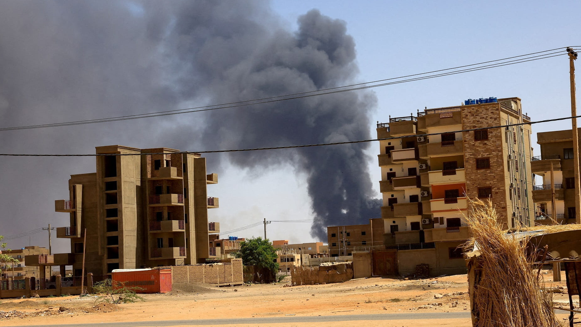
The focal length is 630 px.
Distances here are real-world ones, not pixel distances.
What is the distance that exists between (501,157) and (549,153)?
5094mm

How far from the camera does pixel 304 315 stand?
31.7 m

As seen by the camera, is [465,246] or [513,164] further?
[513,164]

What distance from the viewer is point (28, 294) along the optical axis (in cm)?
7572

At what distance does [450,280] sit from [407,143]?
25.5m

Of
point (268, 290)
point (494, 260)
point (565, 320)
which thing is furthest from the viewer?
point (268, 290)

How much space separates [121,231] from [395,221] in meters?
34.4

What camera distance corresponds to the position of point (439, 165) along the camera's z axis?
73365 millimetres

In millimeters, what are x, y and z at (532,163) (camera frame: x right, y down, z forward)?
(25685, 16, 66516)

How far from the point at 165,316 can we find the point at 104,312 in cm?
632

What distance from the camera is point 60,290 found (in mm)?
75516

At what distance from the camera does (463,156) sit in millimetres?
71603

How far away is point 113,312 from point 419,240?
4395cm

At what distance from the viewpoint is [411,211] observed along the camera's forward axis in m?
75.7

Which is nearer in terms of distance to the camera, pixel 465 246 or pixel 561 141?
pixel 465 246

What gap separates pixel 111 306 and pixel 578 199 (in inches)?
1220

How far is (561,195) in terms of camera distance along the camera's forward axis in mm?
66509

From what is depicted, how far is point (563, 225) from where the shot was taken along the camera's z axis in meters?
14.6

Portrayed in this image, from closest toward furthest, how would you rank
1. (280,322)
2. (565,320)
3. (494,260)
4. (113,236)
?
(494,260) → (565,320) → (280,322) → (113,236)

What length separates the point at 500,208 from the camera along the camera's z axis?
6804 centimetres

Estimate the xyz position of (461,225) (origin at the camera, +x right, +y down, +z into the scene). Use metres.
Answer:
(19.44, 6.97, 71.24)

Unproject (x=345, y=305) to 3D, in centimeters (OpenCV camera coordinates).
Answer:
(326, 837, 3703)

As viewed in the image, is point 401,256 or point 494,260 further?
point 401,256
